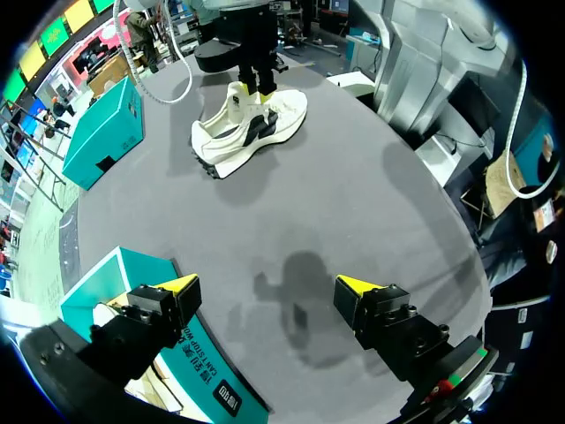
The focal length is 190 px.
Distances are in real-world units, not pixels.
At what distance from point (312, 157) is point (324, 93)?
256 mm

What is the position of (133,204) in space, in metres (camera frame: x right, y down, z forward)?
(-0.349, -0.017, 0.360)

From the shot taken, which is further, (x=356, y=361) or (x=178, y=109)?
(x=178, y=109)

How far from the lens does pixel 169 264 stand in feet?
0.977

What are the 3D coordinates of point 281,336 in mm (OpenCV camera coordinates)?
(8, 207, 261)

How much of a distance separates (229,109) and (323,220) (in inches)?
11.02

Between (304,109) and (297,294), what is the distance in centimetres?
38.1

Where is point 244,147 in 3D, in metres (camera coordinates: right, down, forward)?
(-0.060, -0.122, 0.342)

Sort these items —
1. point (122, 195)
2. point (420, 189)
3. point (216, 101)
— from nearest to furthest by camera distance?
point (420, 189), point (122, 195), point (216, 101)

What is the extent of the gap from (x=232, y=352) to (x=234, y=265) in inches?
6.43

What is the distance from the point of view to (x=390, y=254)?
0.971 ft

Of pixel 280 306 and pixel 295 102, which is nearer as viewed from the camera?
pixel 280 306

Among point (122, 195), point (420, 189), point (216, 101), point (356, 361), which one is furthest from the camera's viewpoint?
point (216, 101)

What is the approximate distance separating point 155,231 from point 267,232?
24.0 centimetres

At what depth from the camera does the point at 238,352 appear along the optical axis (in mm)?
251

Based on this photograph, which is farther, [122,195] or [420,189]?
[122,195]

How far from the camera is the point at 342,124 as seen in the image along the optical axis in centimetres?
40.6

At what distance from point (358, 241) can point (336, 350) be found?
0.201 meters

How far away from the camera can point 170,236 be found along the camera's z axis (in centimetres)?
33.0

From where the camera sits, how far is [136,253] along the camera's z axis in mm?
217

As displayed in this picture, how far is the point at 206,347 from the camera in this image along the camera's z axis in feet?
0.744

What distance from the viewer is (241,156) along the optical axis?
356mm

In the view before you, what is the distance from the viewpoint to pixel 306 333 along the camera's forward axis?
0.260 metres
